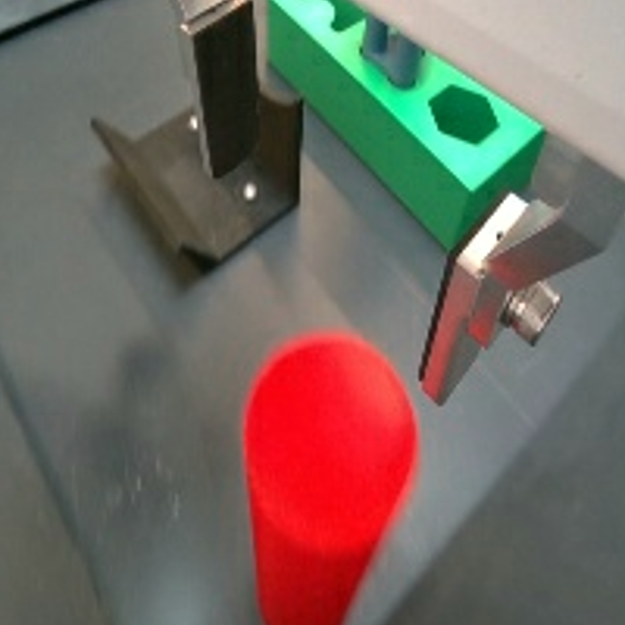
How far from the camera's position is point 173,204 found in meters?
0.357

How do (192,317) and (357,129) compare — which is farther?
(357,129)

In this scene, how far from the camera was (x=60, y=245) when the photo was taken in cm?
35.4

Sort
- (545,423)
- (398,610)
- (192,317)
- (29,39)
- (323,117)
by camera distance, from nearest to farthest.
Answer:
1. (398,610)
2. (545,423)
3. (192,317)
4. (323,117)
5. (29,39)

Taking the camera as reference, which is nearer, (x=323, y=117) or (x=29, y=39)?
(x=323, y=117)

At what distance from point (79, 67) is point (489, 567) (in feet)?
1.477

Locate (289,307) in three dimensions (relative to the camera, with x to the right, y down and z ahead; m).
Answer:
(-0.016, -0.002, 0.341)

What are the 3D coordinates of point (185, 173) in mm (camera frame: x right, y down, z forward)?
(-99, -82, 384)

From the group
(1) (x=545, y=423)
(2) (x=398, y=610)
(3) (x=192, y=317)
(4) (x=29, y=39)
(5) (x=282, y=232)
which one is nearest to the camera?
(2) (x=398, y=610)

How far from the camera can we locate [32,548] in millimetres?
235

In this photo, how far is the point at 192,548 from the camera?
266mm

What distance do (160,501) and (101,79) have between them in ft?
1.011

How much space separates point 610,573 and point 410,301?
7.08 inches

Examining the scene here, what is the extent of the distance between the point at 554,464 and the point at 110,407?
264mm

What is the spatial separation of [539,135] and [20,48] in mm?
458

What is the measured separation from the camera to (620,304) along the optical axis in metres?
0.361

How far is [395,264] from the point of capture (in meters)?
0.365

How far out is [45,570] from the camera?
23.2 cm

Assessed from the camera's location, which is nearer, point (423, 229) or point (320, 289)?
point (320, 289)

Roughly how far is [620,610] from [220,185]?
0.316m

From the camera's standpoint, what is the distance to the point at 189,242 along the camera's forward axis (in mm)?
327

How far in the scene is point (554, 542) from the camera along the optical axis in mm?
231

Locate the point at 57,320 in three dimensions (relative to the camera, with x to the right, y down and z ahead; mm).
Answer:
(-172, 4, 325)
